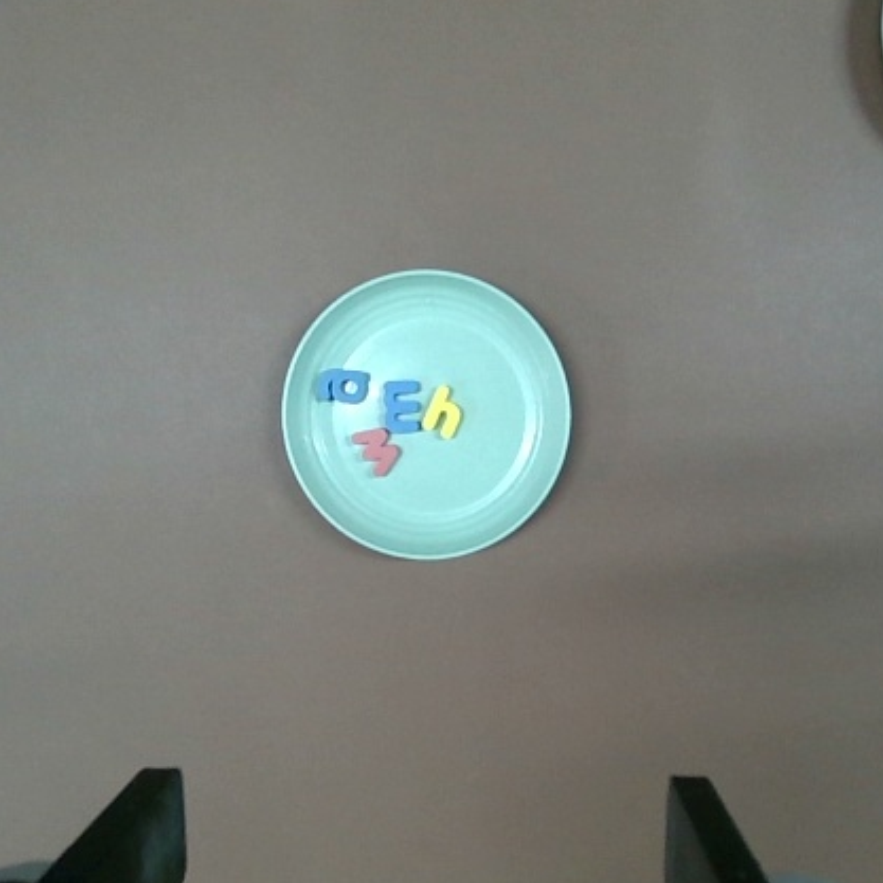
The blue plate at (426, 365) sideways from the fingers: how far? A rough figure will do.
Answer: Left 3 cm
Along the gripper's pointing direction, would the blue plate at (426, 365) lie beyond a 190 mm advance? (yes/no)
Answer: Yes
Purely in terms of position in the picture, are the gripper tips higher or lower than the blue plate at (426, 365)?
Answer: Lower
